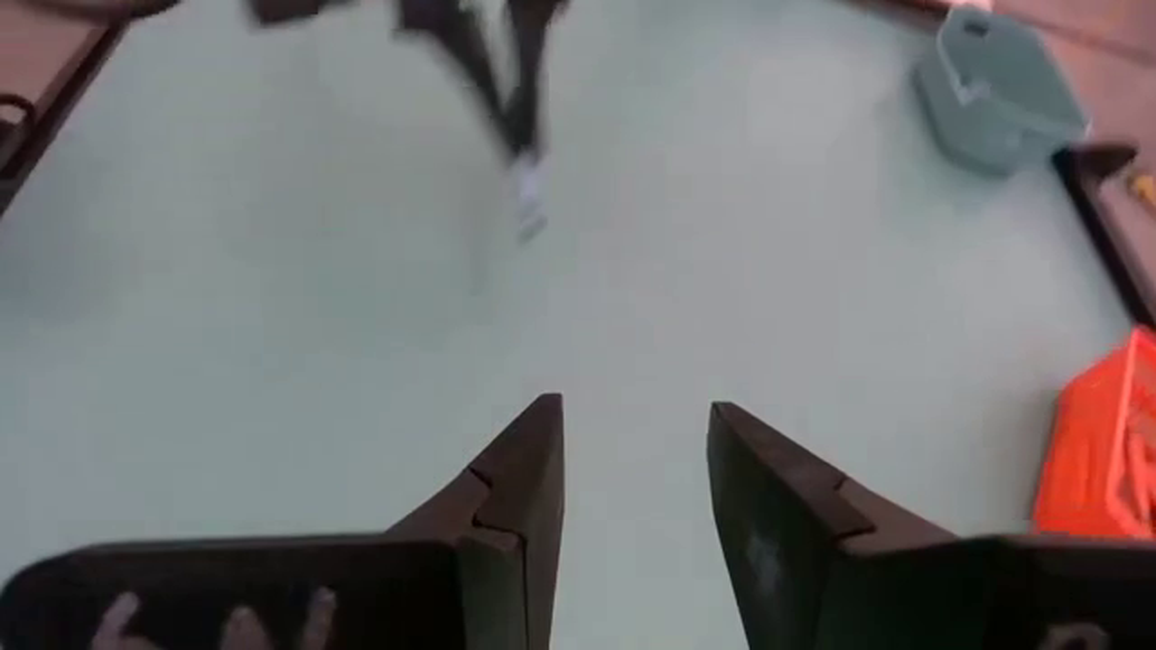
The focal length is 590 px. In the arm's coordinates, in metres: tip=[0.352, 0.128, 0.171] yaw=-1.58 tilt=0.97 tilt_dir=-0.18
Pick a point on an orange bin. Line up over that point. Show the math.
Orange bin: pixel (1097, 479)
Spot straight below the gripper: (514, 587)
Gap right in the image ≈ 0.312 m
Gap up in the image ≈ 0.062 m
Image right, in the arm's axes = (cos(yaw), sin(yaw)) = (cos(-1.58), sin(-1.58)) = (-0.009, -1.000)
Image up, in the arm's axes = (-sin(yaw), cos(yaw)) = (1.000, -0.009)
Move = gap right * image right + gap up * image up = 0.312 * (-0.009, -1.000) + 0.062 * (1.000, -0.009) = (0.059, -0.313) m
Goal = tip + move = (0.352, 0.128) + (0.059, -0.313) = (0.411, -0.185) m
Length of the move = sqrt(0.059^2 + (-0.313)^2) = 0.319 m
Already lined up (within 0.02 m)? 0.319 >= 0.02, so no
